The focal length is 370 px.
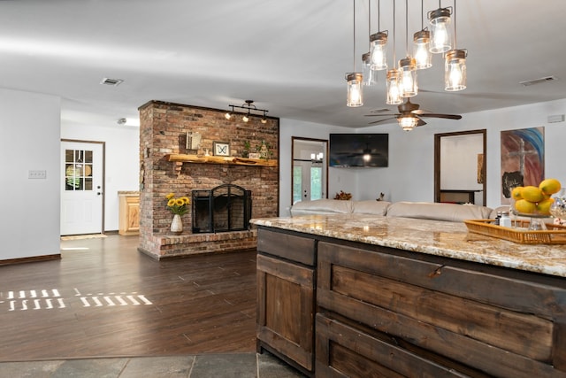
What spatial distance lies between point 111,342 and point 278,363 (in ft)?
3.85

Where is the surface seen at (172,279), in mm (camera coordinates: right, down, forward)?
(-1261, 1025, 4246)

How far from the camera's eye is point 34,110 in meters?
5.27

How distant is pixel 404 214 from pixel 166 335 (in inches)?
98.1

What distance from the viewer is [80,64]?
13.1 ft

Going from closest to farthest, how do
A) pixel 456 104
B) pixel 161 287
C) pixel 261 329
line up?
pixel 261 329 < pixel 161 287 < pixel 456 104

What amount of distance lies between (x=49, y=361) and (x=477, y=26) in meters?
3.93

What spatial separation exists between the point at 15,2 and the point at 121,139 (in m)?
5.97

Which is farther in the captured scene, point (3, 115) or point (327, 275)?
point (3, 115)

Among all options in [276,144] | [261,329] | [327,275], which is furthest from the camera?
[276,144]

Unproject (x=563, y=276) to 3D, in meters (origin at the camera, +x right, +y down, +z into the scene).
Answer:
(0.80, 0.25, 1.06)

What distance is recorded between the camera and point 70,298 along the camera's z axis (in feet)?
11.5

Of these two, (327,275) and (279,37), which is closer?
(327,275)

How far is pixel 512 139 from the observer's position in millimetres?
6148

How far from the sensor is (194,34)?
322 centimetres

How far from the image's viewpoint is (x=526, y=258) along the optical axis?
1205mm

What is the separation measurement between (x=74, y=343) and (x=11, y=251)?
11.3 ft

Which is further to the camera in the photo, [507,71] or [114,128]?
[114,128]

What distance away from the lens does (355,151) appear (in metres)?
7.98

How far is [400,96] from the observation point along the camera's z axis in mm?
2625

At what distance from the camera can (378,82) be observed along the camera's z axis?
15.7 feet

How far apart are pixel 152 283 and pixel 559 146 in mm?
6063

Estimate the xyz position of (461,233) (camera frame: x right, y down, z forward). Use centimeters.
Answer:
(85, 21, 179)
